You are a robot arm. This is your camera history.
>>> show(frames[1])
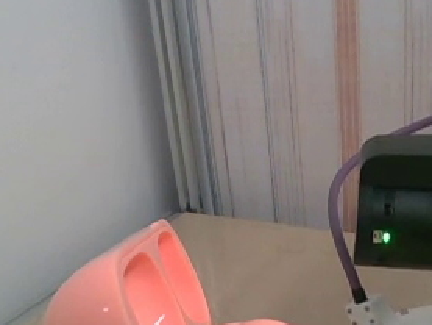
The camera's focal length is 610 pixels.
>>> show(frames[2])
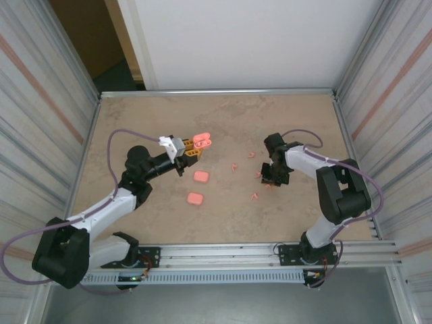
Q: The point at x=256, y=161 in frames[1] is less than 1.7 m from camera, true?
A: Yep
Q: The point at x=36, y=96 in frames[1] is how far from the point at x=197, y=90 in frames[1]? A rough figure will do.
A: Straight line: 0.23 m.
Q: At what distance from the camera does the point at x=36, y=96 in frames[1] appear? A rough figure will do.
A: The camera is 0.77 m from the point at x=36, y=96 in frames[1].
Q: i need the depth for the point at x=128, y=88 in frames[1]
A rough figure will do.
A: Depth: 0.91 m.
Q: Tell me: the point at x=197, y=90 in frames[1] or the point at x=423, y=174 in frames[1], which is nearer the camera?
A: Closer: the point at x=423, y=174 in frames[1]
